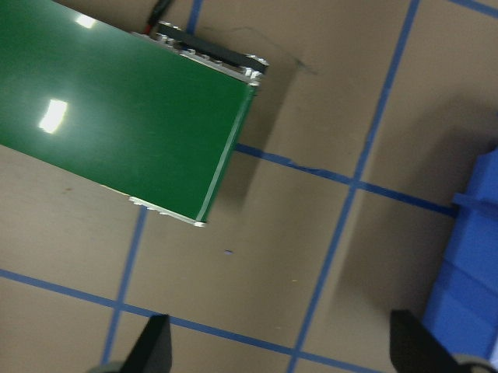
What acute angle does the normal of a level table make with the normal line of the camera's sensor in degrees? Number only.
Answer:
9
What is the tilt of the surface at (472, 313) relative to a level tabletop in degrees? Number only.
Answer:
90
